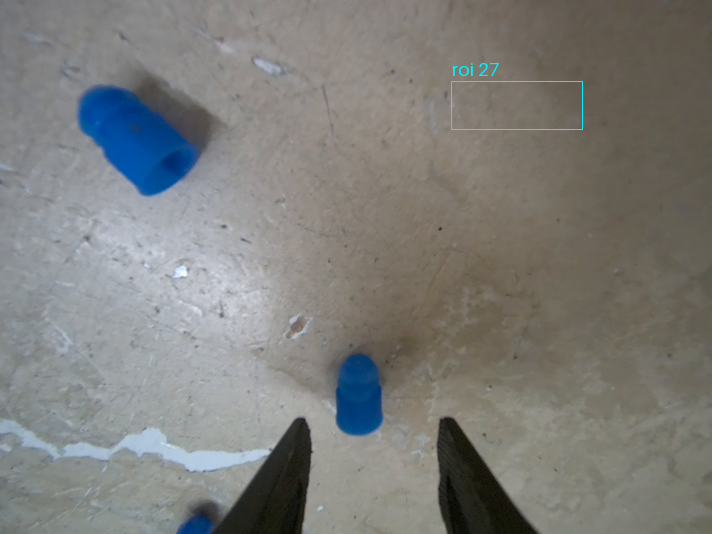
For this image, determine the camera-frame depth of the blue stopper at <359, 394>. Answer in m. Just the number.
0.097
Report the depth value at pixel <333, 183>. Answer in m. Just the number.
0.087
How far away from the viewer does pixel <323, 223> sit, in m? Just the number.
0.090
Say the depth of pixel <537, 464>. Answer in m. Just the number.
0.131
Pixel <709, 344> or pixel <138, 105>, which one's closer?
pixel <138, 105>
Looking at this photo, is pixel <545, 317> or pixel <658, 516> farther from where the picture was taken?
pixel <658, 516>
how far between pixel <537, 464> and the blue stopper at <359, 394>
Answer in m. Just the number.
0.098
